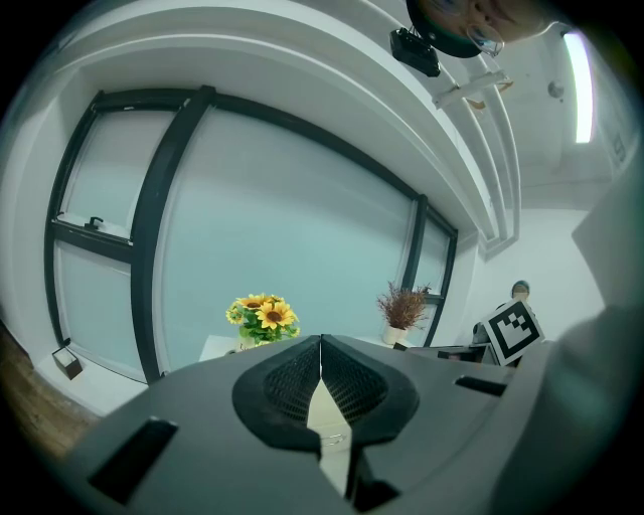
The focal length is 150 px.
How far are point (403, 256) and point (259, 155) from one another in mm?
1215

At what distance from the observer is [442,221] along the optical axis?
129.3cm

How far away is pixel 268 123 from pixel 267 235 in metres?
0.639

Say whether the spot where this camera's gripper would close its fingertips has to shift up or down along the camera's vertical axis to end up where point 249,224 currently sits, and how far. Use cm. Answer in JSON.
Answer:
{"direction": "up", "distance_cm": 21.7}

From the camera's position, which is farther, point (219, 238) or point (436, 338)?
point (436, 338)

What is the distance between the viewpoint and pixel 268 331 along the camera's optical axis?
0.303 m

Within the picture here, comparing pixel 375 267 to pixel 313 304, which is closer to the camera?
pixel 313 304

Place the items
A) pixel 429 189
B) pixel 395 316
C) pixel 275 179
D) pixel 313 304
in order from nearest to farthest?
pixel 395 316 → pixel 275 179 → pixel 313 304 → pixel 429 189

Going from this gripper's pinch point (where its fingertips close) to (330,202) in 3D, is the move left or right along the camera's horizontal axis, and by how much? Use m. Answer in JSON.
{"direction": "right", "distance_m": 0.046}

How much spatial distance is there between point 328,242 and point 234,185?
0.580m

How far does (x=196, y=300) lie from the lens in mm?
609

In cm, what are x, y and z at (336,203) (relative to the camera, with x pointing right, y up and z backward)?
(9.1, 32.6, -86.9)

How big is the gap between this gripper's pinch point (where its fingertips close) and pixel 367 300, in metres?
1.029

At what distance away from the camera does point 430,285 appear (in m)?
1.405

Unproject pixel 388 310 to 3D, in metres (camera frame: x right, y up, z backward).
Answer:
(0.278, -0.214, -0.577)

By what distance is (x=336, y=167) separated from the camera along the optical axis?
0.845 meters

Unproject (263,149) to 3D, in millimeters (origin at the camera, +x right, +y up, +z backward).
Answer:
(-303, 569, -663)

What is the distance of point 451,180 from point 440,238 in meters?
0.777

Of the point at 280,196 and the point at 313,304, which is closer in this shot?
the point at 280,196

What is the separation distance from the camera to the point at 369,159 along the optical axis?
874 mm

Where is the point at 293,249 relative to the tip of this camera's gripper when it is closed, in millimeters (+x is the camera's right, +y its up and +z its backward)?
(-156, 98, -682)

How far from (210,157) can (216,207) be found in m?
0.265

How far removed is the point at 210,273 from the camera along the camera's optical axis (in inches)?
24.87

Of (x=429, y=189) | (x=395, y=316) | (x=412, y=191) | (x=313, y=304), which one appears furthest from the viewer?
(x=412, y=191)

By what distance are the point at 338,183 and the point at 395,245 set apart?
2.147 ft

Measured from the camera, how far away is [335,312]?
3.098ft

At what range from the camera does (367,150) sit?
0.809 m
